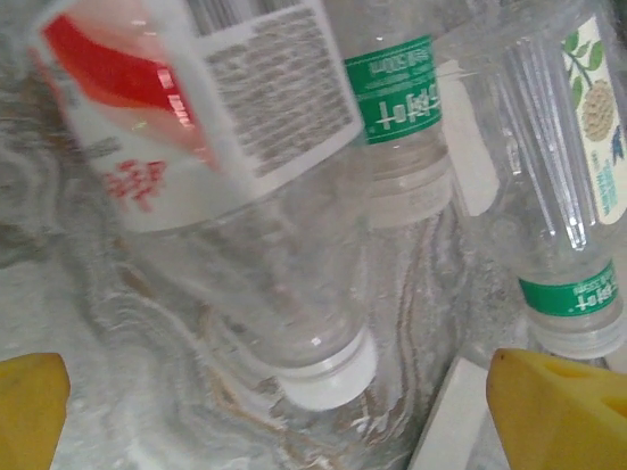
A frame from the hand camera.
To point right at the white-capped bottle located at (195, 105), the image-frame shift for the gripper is up.
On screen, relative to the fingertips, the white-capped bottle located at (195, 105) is higher.
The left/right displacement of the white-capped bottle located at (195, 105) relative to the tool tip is 1.5 cm to the left.
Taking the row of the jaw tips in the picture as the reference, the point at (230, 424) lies below it.
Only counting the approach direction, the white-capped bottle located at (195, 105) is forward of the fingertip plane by 1.4 cm.
